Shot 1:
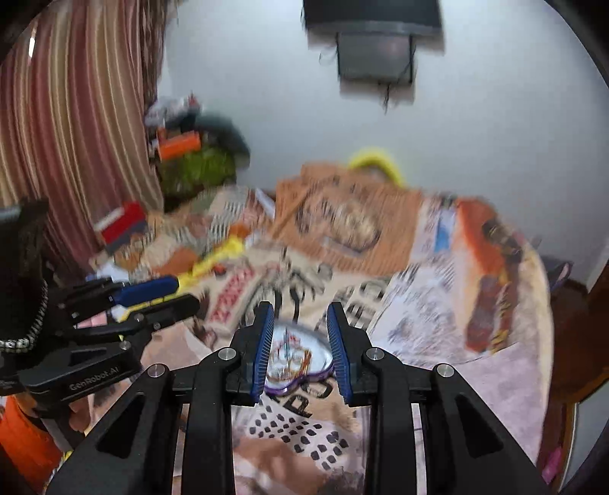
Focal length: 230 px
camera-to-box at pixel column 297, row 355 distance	0.9 feet
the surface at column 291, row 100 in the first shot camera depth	4.1 feet
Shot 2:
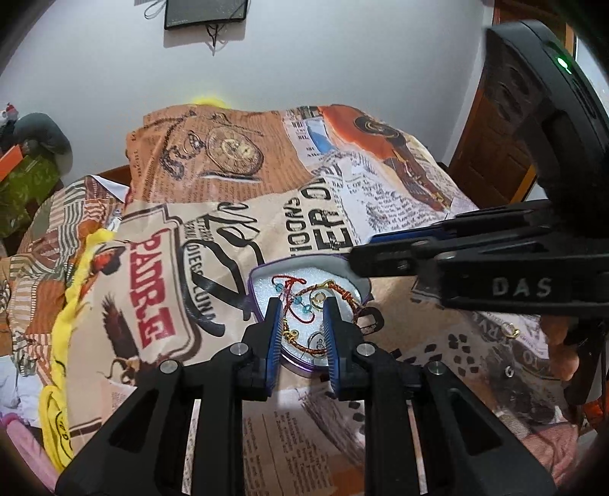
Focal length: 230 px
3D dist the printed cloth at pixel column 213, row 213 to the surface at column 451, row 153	7.5 feet
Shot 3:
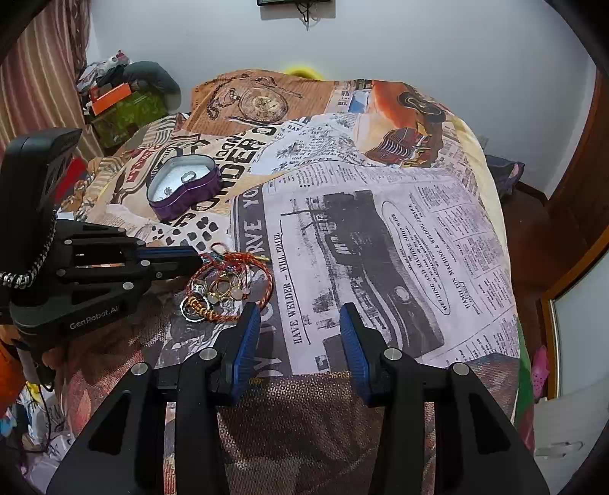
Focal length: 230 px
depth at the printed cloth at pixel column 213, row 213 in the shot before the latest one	1.0 feet
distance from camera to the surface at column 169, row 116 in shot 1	4.2 feet
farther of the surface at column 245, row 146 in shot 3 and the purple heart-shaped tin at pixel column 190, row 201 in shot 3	The surface at column 245, row 146 in shot 3
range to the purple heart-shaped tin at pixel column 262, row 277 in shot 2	0.6 feet
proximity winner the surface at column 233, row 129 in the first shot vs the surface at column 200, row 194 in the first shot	The surface at column 200, row 194 in the first shot
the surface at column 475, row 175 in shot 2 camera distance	5.2 feet
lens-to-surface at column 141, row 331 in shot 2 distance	0.5 feet
